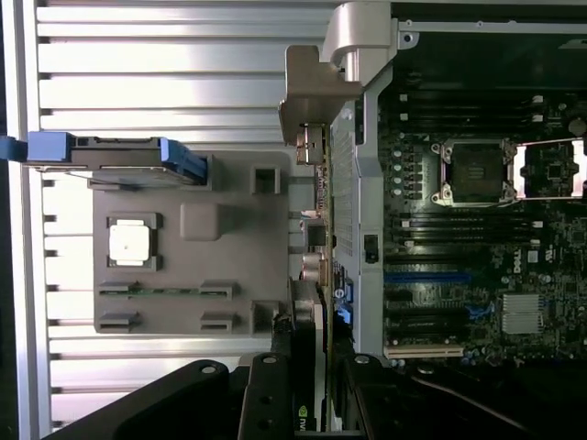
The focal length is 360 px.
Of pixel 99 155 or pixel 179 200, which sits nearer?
pixel 99 155

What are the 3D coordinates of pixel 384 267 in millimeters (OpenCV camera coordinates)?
(102, 48, 401)

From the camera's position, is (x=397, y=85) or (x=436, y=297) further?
(x=436, y=297)

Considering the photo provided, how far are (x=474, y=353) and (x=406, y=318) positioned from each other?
0.088 m

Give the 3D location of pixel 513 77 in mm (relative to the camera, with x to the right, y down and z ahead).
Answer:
(224, -149, 362)

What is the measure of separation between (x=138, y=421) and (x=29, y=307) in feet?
1.412

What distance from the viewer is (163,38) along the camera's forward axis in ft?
1.330

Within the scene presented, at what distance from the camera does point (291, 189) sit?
1.361 ft

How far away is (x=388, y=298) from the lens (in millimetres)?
402

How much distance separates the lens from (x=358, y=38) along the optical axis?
0.243 meters

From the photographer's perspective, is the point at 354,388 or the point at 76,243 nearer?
the point at 354,388

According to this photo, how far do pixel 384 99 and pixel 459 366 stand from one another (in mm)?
309

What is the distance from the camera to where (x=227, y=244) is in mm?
409

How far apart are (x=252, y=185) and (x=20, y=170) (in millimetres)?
270

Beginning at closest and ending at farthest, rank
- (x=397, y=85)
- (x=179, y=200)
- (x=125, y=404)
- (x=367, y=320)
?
(x=125, y=404) < (x=367, y=320) < (x=397, y=85) < (x=179, y=200)

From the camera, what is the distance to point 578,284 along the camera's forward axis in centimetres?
40.9

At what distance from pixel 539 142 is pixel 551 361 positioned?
0.249 metres

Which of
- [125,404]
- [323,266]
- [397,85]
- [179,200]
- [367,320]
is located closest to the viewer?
[125,404]

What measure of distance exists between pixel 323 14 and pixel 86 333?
45.6 cm

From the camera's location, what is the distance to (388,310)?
0.403 m

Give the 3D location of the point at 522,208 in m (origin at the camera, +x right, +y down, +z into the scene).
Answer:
(0.258, -0.018, 0.402)

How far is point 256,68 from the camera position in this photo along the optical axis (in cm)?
40.8

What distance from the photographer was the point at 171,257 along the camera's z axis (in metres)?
0.407
